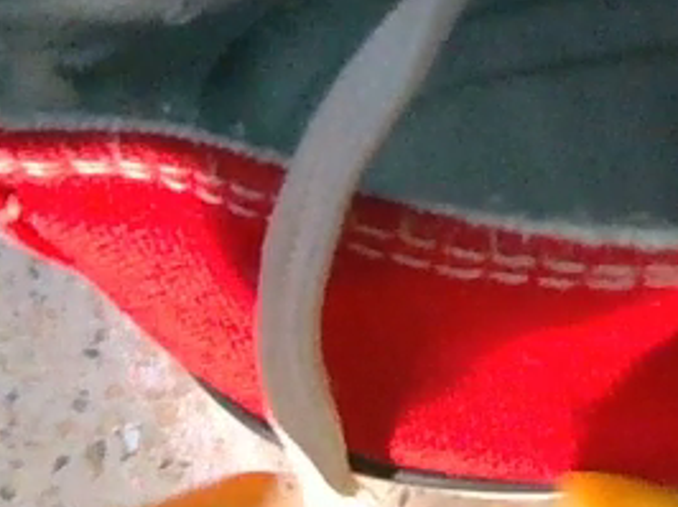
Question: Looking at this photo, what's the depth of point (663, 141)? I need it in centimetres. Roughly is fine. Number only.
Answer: 12

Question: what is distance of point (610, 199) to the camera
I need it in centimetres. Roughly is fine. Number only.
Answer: 12

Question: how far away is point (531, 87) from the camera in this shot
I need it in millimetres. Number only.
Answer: 126

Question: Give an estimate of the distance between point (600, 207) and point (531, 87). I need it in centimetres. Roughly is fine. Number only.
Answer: 2

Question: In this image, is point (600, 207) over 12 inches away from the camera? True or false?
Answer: false

